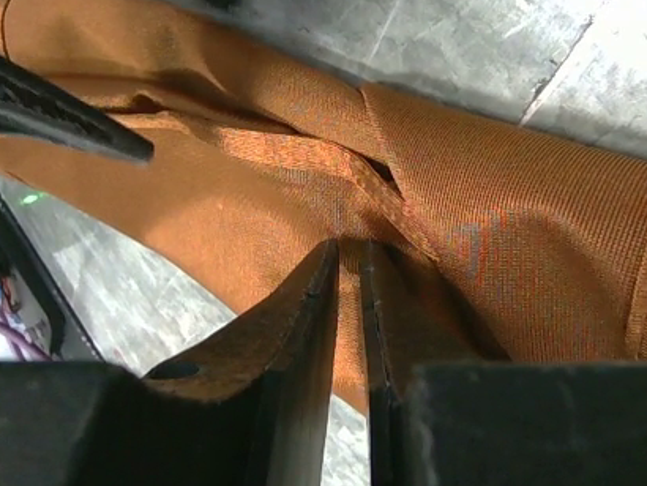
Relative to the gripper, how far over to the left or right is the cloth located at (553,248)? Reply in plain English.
It comes to 37 mm to the right.
